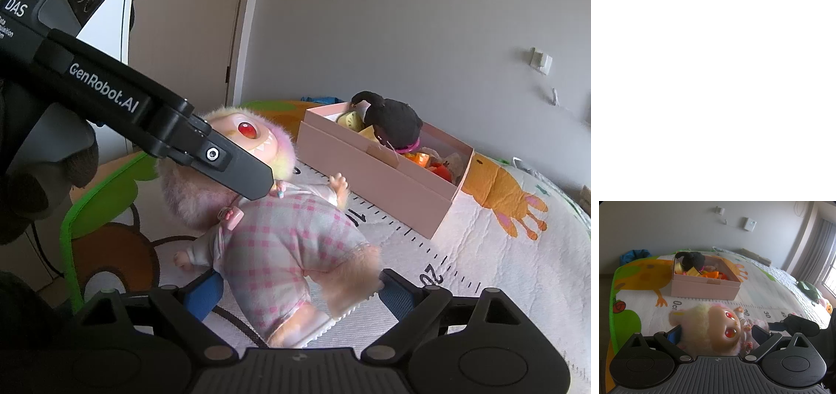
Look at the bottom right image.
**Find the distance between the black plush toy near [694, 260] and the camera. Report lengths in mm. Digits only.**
327

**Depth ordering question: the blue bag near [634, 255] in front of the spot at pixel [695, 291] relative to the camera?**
no

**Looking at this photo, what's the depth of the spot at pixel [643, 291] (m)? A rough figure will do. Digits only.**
0.25

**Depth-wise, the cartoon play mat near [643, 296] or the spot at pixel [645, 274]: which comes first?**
cartoon play mat near [643, 296]

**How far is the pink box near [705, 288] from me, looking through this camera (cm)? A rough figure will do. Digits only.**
29

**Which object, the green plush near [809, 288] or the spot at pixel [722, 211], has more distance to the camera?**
green plush near [809, 288]

